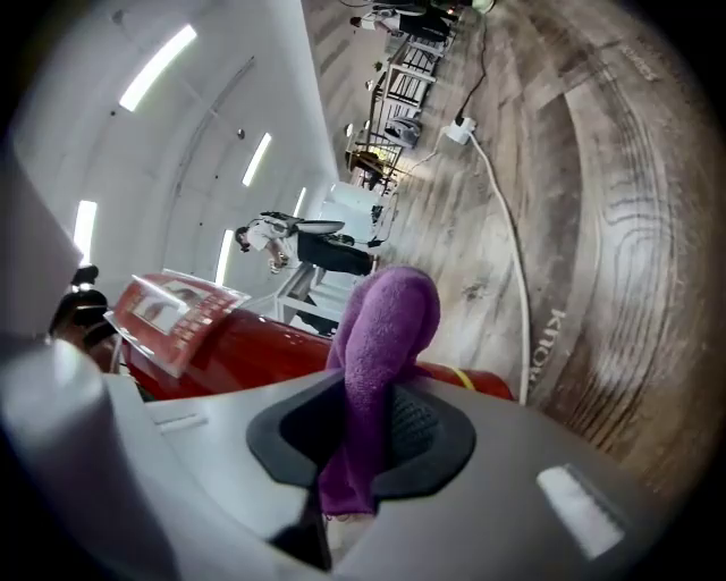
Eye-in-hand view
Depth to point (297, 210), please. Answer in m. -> 5.862 meters
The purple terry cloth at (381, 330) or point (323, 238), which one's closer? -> The purple terry cloth at (381, 330)
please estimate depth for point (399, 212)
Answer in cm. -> 123.8 centimeters
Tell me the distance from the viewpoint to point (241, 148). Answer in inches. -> 108.6 inches
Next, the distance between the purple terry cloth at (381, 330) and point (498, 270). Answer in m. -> 0.221 meters
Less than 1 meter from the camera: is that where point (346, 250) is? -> Nope
